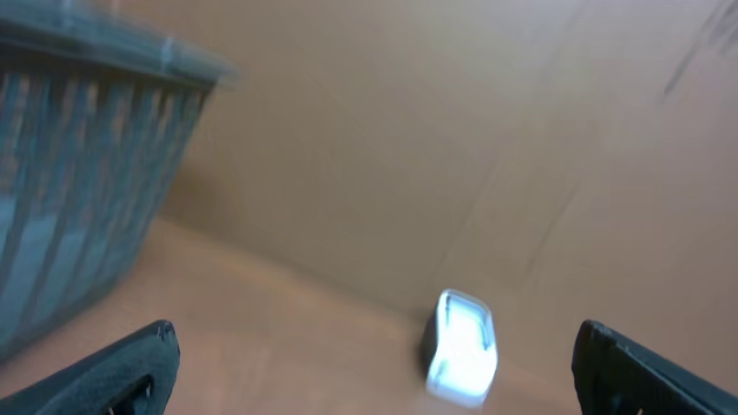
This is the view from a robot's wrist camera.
How much up-down offset separates the basket at [106, 87] from the TCP's approach line in the tool frame? [m] Count up as positive.
+0.040
how much further does the gripper need to advance to be level with the basket at [106, 87]
[m]
0.158
Which way is the basket at [106, 87], left or right of the gripper jaws?
left
